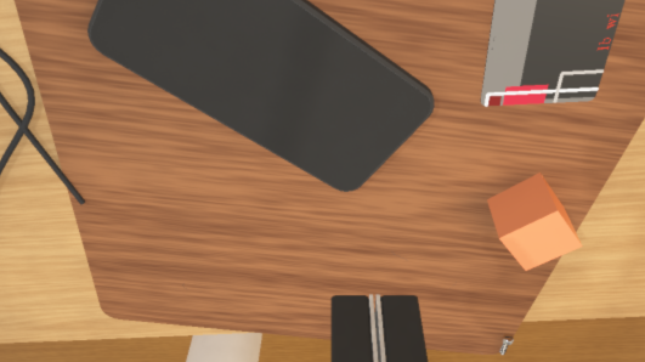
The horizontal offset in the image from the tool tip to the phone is 5 centimeters to the left.
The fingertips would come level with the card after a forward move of 14 centimeters.
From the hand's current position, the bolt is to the right.
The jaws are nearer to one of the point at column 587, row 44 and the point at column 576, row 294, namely the point at column 587, row 44.
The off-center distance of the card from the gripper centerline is 9 centimeters to the right.
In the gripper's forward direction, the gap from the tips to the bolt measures 14 centimeters.
